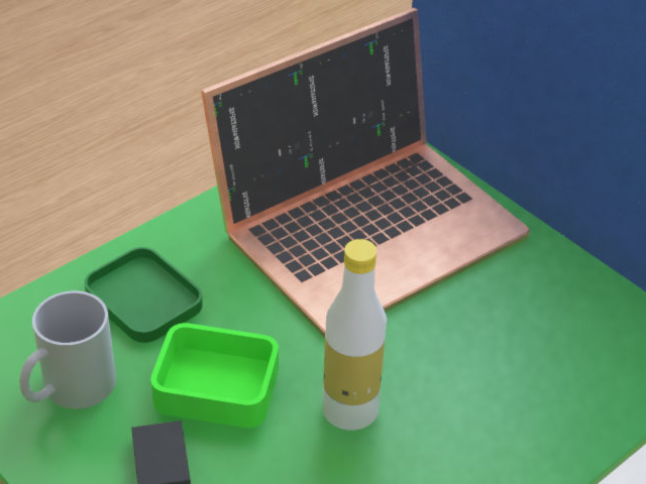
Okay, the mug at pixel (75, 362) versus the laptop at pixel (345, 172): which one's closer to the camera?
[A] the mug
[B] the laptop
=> A
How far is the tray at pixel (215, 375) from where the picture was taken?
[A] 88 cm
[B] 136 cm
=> B
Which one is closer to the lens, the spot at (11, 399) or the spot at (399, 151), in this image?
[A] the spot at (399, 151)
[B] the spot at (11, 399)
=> B
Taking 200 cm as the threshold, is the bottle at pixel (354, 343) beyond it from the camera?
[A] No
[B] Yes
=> A
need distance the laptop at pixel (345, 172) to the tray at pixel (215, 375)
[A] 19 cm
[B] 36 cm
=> B
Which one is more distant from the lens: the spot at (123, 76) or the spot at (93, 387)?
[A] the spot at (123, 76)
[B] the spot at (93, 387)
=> A
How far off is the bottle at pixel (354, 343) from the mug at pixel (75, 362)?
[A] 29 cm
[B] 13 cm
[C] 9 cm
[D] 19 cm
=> A
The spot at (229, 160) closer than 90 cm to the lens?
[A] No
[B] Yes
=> A
